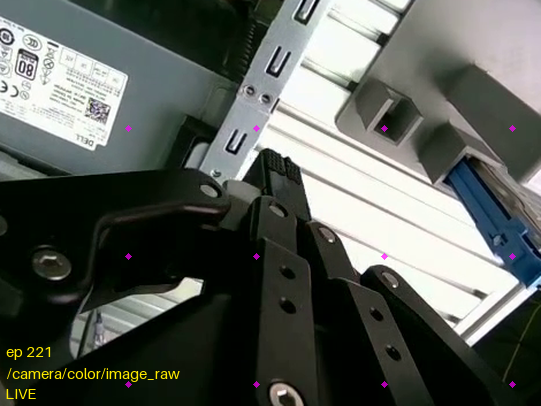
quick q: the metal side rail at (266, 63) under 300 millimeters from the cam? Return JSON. {"answer": true}
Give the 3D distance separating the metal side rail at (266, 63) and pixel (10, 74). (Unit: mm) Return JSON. {"answer_mm": 114}
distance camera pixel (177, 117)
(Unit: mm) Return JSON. {"answer_mm": 204}
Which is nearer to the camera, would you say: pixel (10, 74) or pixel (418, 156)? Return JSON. {"answer": "pixel (10, 74)"}
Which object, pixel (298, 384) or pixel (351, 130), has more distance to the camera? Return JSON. {"answer": "pixel (351, 130)"}
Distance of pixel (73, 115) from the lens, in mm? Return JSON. {"answer_mm": 204}
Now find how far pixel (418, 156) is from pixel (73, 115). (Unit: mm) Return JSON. {"answer_mm": 278}
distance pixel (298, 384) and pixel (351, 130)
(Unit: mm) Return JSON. {"answer_mm": 321}
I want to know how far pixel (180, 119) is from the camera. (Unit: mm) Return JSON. {"answer_mm": 204}
